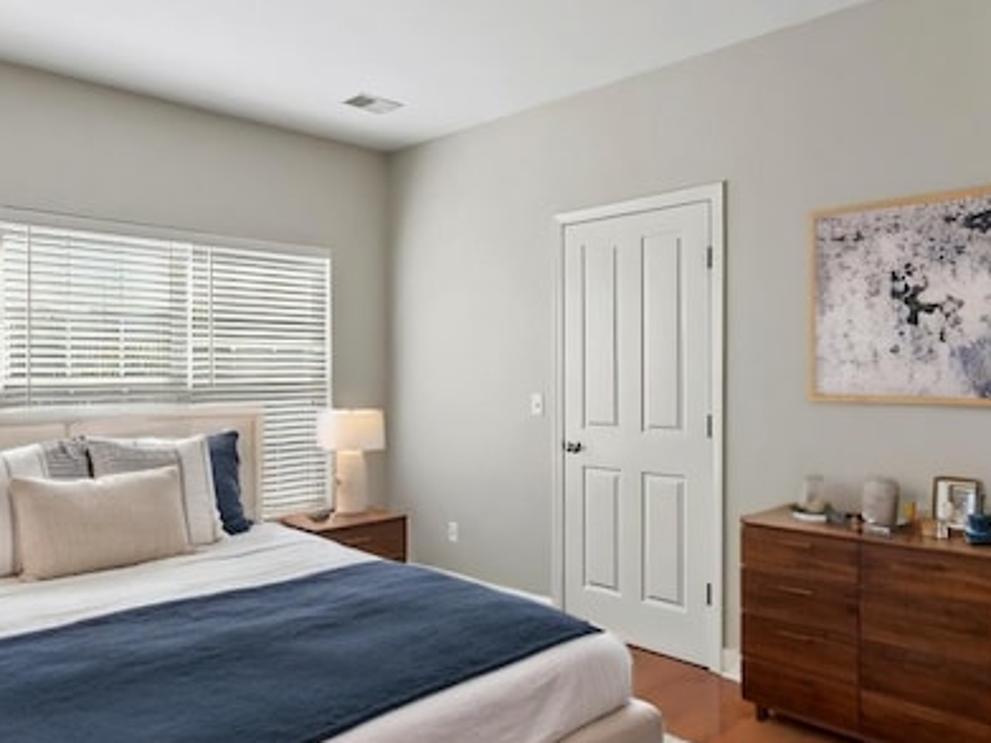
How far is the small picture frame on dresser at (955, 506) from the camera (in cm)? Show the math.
Opposite edges: (945, 475), (945, 537)
True size ≈ 21.4 cm
Apparent size = 537 − 475 = 62 px
Focal length ≈ 800 px
Distance = focal length × true size / apparent size = 800 × 21.4 / 62 = 276.1 cm
